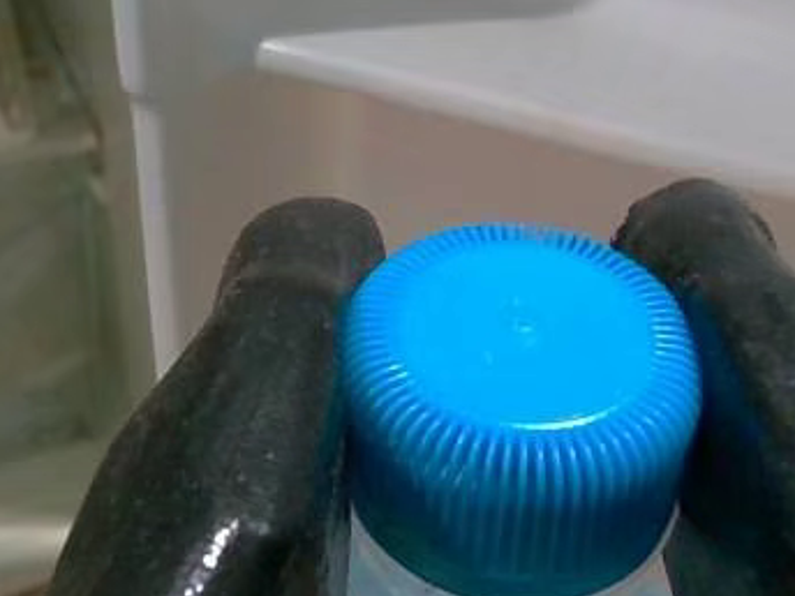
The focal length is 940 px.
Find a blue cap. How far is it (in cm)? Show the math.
Location: (525, 398)
Edges: (350, 414), (696, 414)
Apparent size = 696 - 350 = 346 px
True size ≈ 2.6 cm
Distance from the camera = focal length · true size / apparent size = 940 · 2.6 / 346 = 7.1 cm
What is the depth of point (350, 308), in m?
0.078
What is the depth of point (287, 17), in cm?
23.3
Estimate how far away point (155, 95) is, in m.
0.229
